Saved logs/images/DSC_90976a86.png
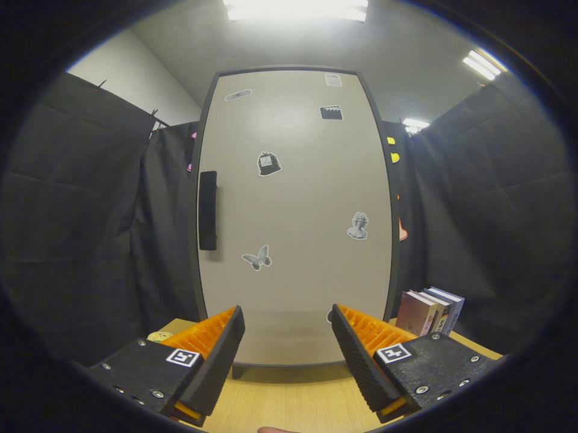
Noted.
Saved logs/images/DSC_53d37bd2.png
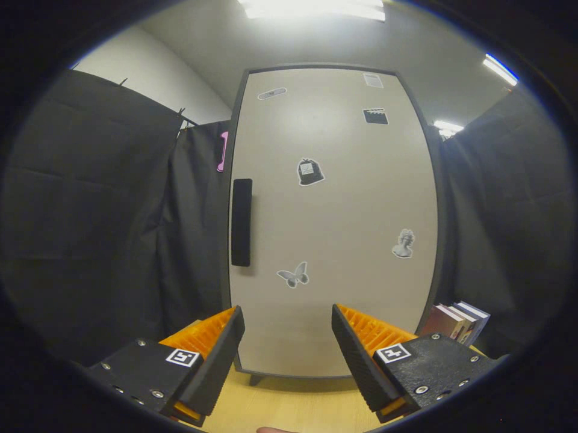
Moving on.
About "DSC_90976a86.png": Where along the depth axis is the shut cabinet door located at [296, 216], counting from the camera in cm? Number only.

29.2

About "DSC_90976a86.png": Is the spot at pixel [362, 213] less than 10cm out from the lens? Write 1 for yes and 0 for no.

0

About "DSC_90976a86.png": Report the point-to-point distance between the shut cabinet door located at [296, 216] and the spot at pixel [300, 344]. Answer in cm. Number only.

26.4

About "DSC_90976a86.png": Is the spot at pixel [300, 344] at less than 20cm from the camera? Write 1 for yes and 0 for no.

0

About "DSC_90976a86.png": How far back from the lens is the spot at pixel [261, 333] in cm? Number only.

28.4

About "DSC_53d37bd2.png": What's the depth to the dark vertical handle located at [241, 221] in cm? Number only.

26.6

